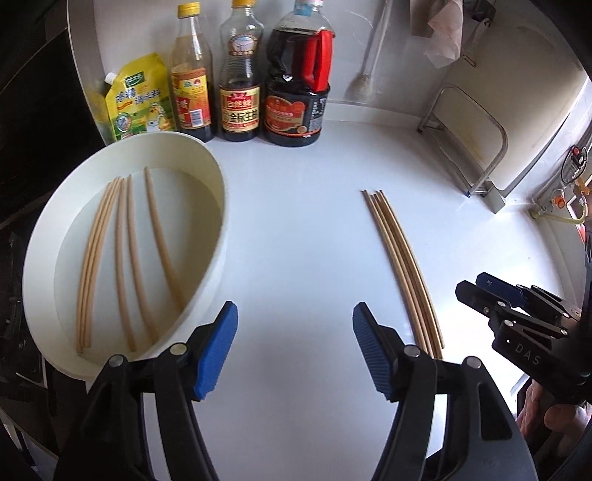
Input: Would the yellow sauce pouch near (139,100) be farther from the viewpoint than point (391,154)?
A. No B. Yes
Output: A
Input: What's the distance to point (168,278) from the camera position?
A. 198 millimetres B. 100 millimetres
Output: A
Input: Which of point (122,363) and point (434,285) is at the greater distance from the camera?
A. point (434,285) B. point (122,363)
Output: A
